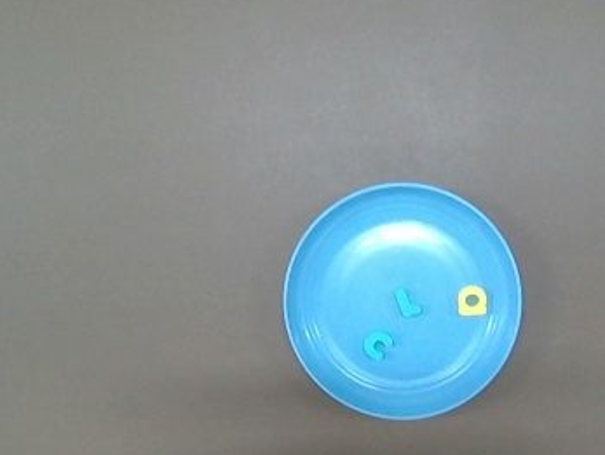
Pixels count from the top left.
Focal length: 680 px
By my estimate, the spot at (x=213, y=128) is 59.6 cm from the camera.
Looking through the camera, the spot at (x=530, y=260) is about 56.0 cm away.
The spot at (x=56, y=229) lies at roughly 61.5 cm from the camera.
The spot at (x=438, y=445) has a depth from the camera of 57.1 cm.
Looking through the camera, the spot at (x=58, y=366) is about 61.6 cm away.
